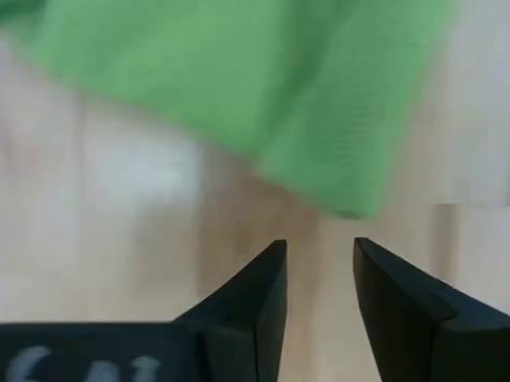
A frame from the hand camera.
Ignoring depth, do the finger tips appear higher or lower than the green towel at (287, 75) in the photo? lower
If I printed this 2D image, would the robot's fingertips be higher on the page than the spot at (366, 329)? yes
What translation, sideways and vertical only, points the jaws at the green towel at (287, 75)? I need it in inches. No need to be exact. 0 inches to the left / 2 inches up
